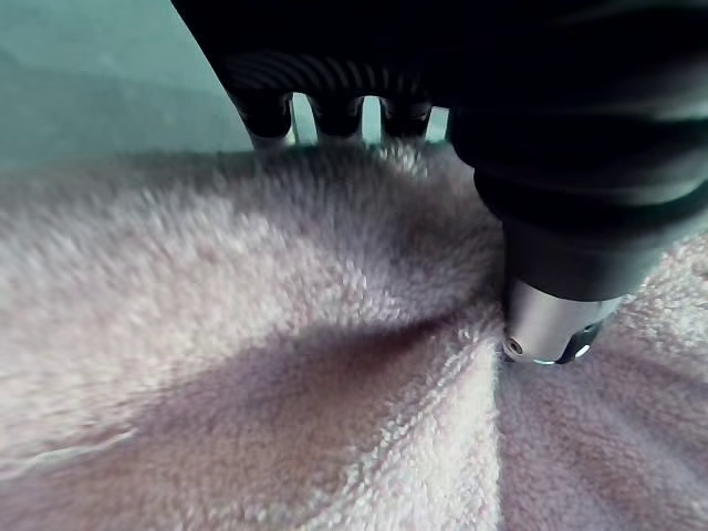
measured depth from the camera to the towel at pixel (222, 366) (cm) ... 10
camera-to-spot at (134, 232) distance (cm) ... 10
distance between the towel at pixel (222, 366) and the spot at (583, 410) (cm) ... 11
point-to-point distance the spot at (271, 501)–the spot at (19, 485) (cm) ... 6
